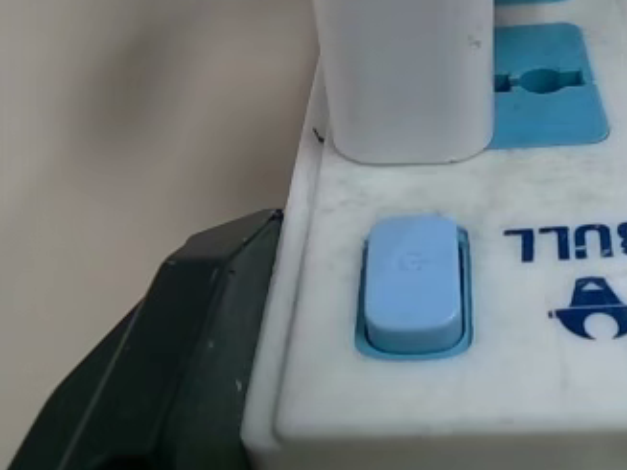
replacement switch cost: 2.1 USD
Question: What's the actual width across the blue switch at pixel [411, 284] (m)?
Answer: about 0.012 metres

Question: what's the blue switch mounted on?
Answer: The blue switch is on the white power strip.

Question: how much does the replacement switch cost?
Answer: 2.1 USD

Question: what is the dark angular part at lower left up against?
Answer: the side of the white strip

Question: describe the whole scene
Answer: A close-up of a white power strip with a blue switch, a blue socket and dark blue BULL lettering that appears upside down. A pale rounded block sits at the top, and a dark angular part is against the strip's left side. The background is a plain beige surface, out of focus.

